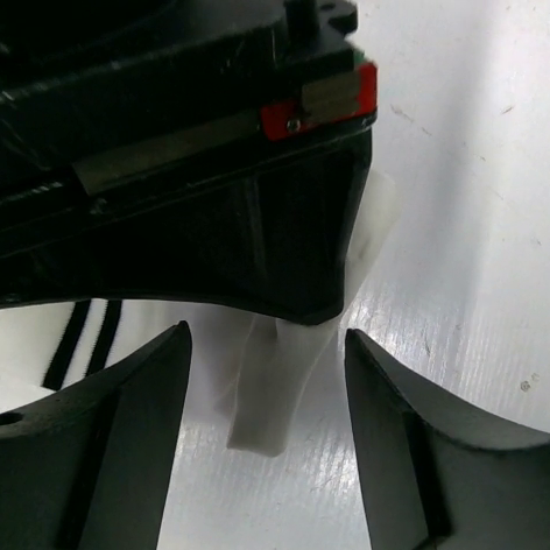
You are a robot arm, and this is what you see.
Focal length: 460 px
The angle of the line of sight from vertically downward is 3°.
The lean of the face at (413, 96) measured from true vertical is 90°.
